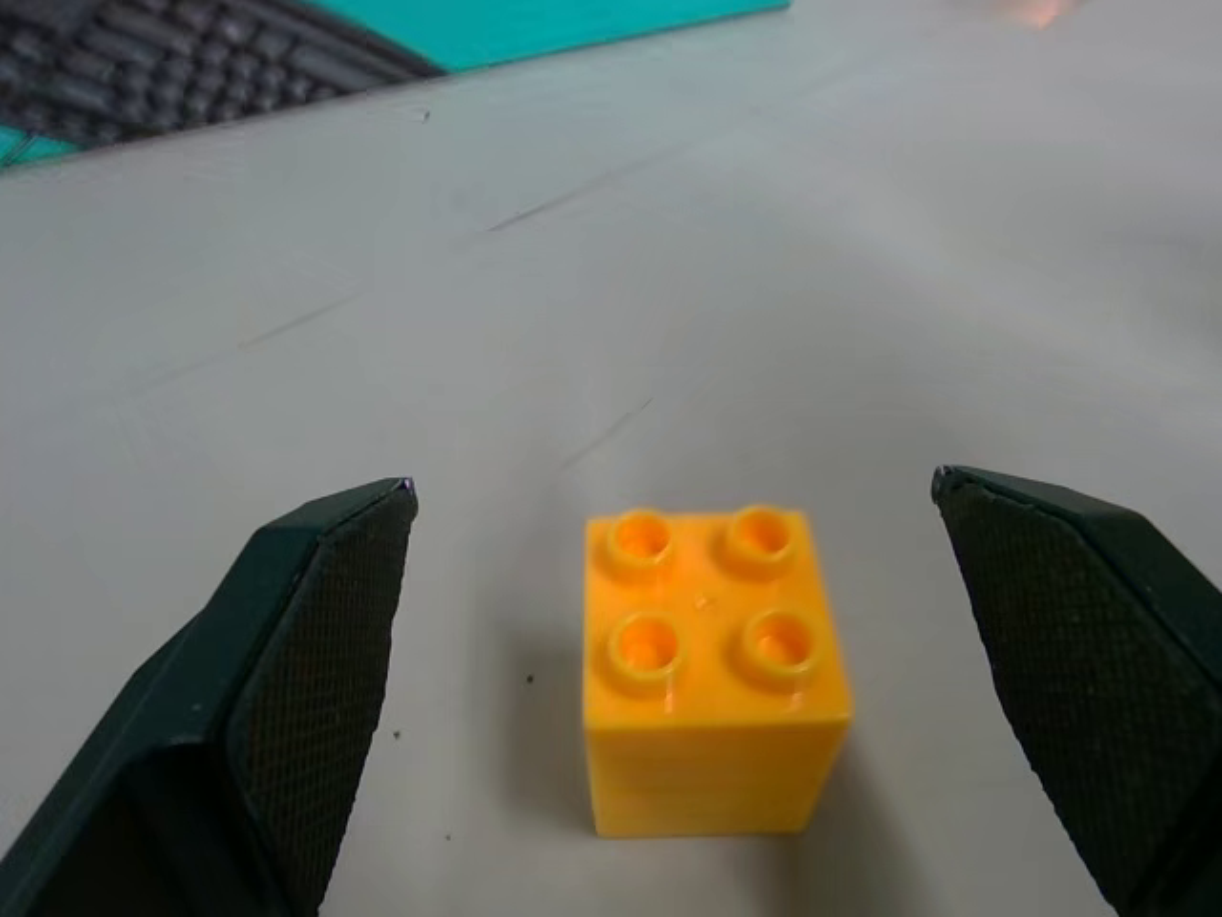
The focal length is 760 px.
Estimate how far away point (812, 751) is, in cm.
9.6
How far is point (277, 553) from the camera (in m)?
0.071
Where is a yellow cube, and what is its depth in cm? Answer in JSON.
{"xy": [713, 671], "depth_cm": 9.5}
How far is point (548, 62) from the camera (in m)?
0.370
